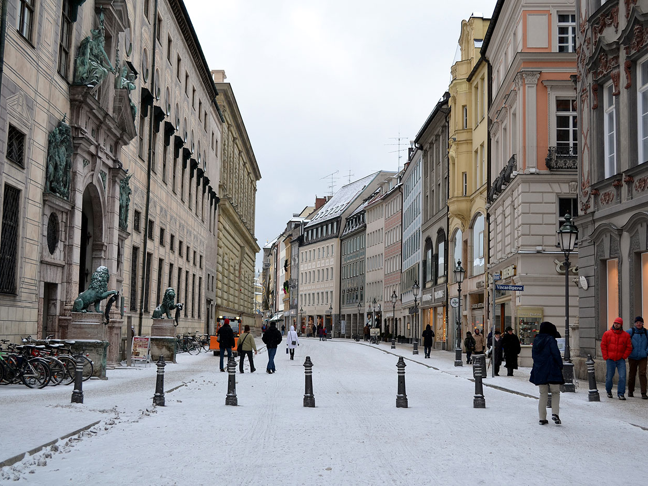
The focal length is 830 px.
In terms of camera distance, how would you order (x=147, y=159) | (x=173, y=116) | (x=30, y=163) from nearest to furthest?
(x=30, y=163) < (x=147, y=159) < (x=173, y=116)

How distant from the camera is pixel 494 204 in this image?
133ft

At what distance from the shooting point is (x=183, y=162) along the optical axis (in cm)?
4701

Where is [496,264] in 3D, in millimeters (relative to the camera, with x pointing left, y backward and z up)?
(-8119, -38810, -1029)

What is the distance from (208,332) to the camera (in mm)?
61117

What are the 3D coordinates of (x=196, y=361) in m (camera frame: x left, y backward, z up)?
(5.47, -35.56, -5.06)

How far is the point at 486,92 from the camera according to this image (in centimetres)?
4452

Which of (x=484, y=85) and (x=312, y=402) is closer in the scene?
(x=312, y=402)

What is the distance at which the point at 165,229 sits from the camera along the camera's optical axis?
136ft

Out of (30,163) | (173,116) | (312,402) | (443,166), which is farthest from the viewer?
(443,166)

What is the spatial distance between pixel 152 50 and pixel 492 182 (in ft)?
58.5

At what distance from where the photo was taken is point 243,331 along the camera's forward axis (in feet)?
90.0

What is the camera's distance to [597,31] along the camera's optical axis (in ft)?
77.8

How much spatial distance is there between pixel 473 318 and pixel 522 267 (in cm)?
1405

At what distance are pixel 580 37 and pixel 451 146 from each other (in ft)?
80.8

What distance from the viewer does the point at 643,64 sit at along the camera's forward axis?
21.4 m

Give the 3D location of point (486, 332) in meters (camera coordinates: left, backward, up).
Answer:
(-8.30, -42.21, -4.55)

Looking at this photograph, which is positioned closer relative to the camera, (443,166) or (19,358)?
(19,358)

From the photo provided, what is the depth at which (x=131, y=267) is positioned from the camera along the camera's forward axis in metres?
33.8

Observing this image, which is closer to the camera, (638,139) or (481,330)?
(638,139)

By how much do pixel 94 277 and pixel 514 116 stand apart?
815 inches

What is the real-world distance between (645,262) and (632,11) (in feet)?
21.1

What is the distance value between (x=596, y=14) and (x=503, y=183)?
558 inches
